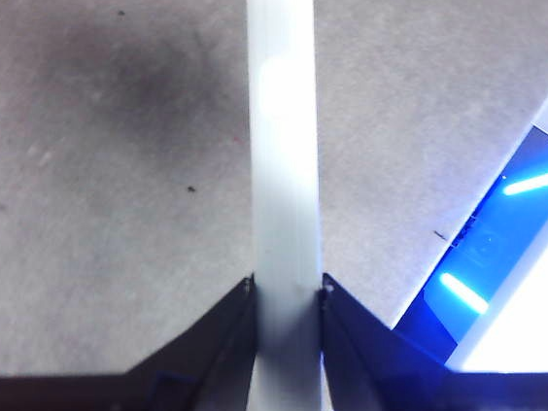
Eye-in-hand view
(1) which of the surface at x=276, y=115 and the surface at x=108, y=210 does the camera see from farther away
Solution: the surface at x=108, y=210
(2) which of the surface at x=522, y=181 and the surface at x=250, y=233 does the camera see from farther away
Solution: the surface at x=522, y=181
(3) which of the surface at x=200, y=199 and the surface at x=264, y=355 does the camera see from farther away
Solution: the surface at x=200, y=199
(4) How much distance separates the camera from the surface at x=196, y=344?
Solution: 9.0 centimeters
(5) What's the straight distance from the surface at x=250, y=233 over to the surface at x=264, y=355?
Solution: 16.9 centimeters
